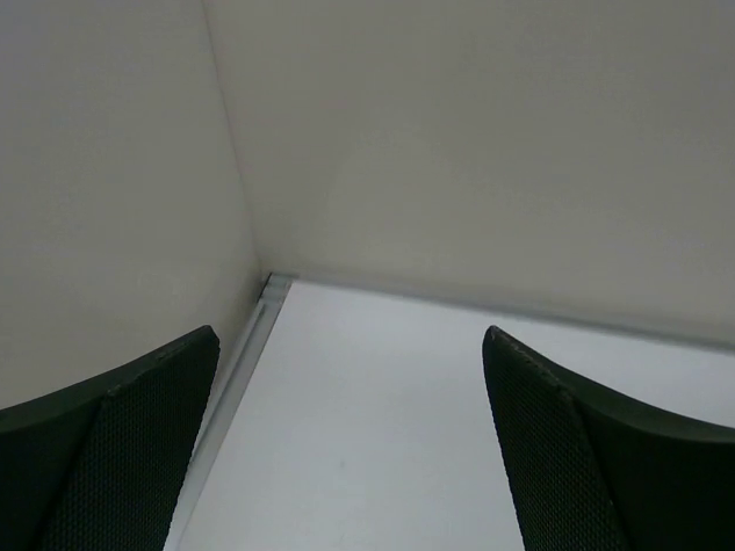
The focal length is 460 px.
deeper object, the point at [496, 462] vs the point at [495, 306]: the point at [495, 306]
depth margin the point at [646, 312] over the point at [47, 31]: 38 centimetres
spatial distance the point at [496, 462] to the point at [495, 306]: 26 centimetres
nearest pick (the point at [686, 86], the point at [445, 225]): the point at [686, 86]
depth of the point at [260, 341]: 69 centimetres
